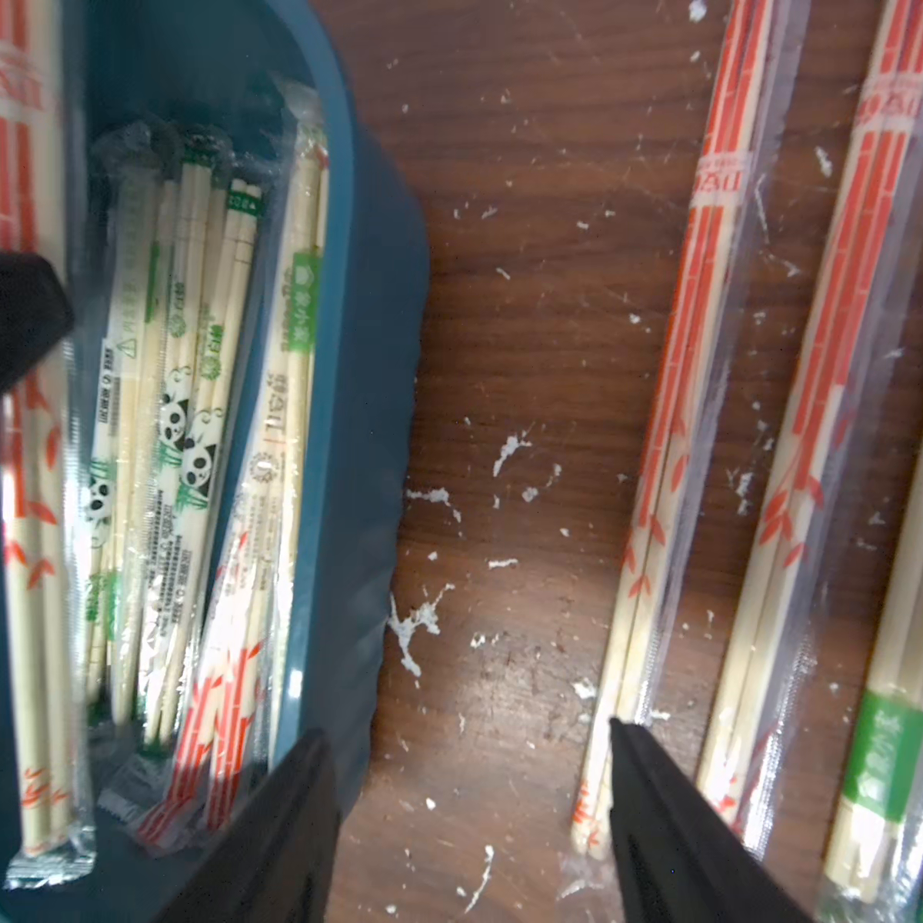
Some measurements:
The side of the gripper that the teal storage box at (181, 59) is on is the left.
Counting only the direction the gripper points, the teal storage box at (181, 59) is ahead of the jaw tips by 11.7 cm.
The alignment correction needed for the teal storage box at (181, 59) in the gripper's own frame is 8.0 cm to the left and 11.9 cm up.
